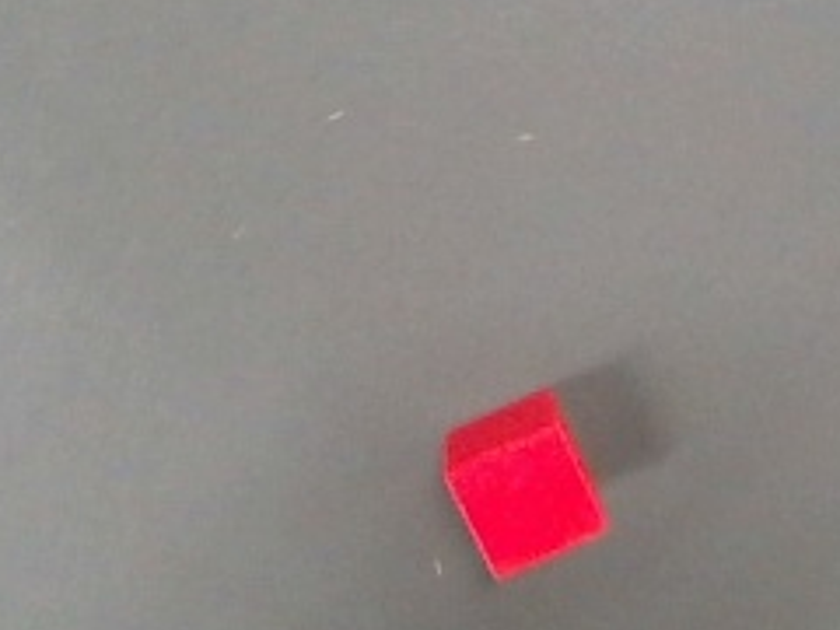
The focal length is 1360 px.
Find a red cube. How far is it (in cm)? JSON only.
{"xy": [516, 463], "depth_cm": 38.1}
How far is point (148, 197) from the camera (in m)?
0.388
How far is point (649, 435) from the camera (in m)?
0.425
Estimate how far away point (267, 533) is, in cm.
41.6
